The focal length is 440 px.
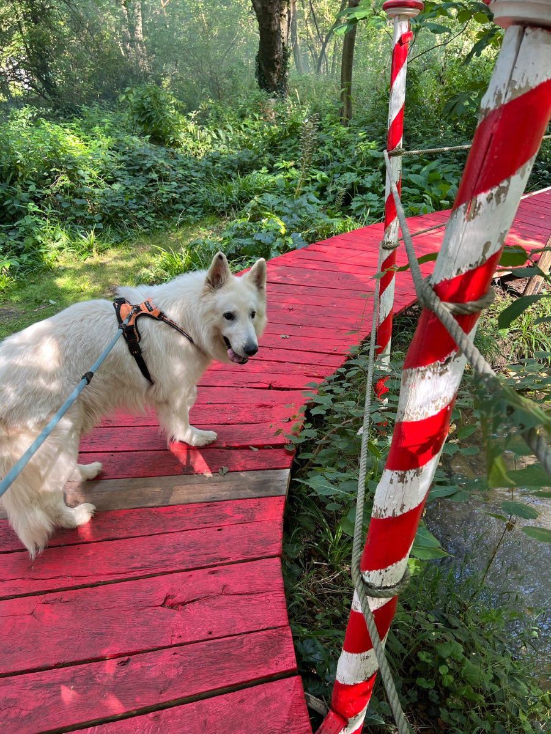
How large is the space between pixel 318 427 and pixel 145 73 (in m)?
19.5

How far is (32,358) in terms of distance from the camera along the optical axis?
2074 mm

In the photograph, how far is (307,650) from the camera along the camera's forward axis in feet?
6.04

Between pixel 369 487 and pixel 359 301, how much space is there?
2724mm

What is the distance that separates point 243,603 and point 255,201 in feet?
19.8

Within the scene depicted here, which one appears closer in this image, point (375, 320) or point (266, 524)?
point (266, 524)

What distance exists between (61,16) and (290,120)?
11.2m

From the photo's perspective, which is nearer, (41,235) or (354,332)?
(354,332)

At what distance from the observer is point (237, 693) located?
4.98ft

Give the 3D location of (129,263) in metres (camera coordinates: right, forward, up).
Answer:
(-2.12, 6.44, 1.50)

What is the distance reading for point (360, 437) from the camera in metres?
2.76

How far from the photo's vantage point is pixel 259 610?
1786 mm

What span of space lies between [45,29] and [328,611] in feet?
59.9

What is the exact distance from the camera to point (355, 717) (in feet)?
4.27

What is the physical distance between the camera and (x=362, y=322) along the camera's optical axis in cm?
399

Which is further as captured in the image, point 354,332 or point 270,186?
point 270,186

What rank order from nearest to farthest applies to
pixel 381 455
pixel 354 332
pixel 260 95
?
pixel 381 455, pixel 354 332, pixel 260 95

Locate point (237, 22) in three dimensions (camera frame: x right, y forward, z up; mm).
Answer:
(-2543, 29594, 23072)

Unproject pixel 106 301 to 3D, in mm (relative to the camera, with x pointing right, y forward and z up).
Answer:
(-979, 2551, 377)

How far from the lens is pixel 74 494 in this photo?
236 centimetres

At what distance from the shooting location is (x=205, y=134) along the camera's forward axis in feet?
30.7

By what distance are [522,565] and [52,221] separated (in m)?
7.46

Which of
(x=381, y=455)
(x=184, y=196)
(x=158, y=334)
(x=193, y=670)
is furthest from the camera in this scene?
(x=184, y=196)
